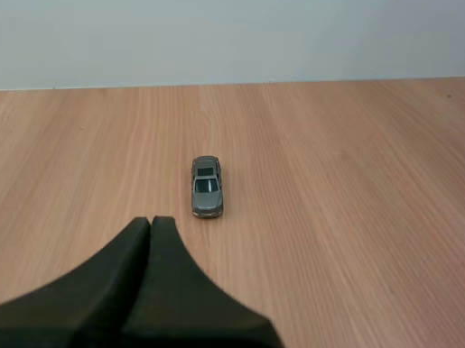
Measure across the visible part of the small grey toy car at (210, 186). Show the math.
True size ≈ 2.5 cm
Endpoints: (191, 186), (221, 186)
Size in the image = 221 − 191 = 30 px
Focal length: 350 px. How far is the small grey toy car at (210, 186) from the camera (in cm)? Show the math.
Distance from the camera = focal length × true size ÷ size in the image = 350 × 2.5 ÷ 30 = 29.2 cm
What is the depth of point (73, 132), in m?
0.395
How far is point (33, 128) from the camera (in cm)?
40.4
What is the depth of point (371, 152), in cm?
35.2
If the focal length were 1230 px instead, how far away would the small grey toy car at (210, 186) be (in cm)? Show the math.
Distance from the camera = focal length × true size ÷ size in the image = 1230 × 2.5 ÷ 30 = 102.5 cm
